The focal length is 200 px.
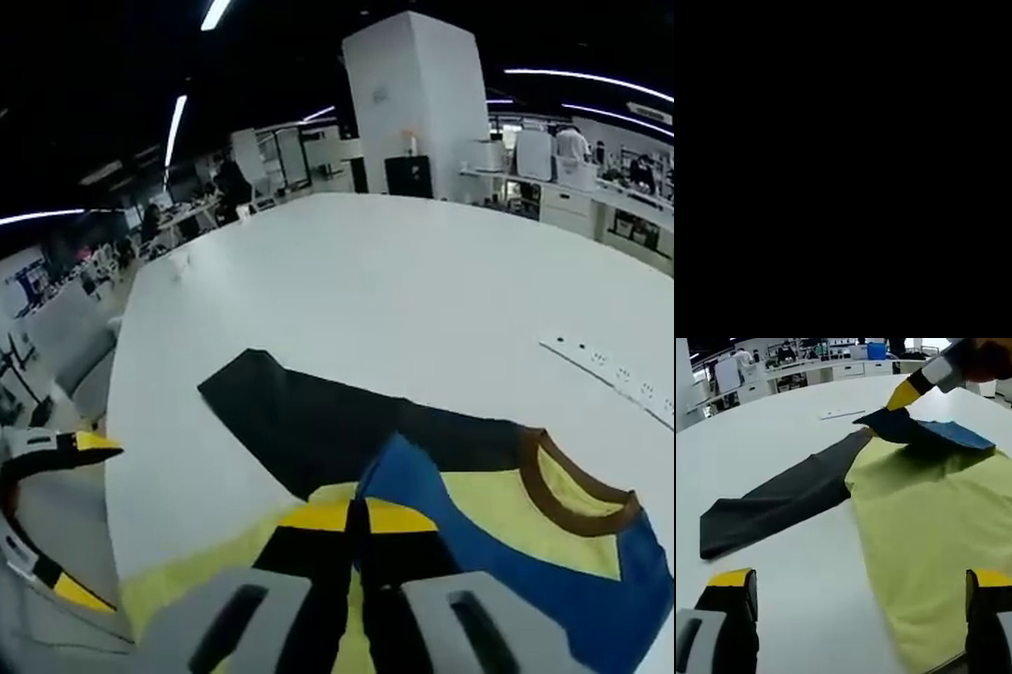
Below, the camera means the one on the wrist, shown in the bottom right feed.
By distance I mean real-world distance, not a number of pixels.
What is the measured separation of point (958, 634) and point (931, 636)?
27 millimetres

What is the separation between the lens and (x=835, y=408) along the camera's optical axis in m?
0.57

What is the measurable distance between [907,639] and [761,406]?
96.0cm

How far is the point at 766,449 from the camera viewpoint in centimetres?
45.0

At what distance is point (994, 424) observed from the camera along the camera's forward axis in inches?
16.51

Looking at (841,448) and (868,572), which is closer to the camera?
(868,572)

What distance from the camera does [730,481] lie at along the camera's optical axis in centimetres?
37.6

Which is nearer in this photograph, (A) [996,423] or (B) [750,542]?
(B) [750,542]

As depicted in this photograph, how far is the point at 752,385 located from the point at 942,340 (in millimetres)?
4701

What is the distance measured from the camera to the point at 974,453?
0.31m

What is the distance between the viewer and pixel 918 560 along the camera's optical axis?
19.8 centimetres

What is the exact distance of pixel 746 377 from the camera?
1732mm

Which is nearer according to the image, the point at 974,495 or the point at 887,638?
the point at 887,638

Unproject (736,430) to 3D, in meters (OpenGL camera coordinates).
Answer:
(-0.387, 0.257, -0.597)

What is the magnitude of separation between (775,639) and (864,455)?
0.31m

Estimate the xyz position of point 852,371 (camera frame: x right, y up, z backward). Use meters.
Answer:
(0.075, 1.602, -1.988)

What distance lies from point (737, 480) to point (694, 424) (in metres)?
2.47

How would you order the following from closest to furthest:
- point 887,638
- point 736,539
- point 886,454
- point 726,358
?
point 887,638
point 736,539
point 886,454
point 726,358

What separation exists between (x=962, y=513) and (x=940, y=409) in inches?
16.70

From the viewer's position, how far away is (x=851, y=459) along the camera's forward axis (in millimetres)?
343

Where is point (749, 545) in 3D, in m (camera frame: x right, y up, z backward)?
(-0.129, -0.056, -0.247)

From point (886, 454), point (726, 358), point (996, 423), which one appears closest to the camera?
point (886, 454)

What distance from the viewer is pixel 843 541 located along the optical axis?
236 millimetres
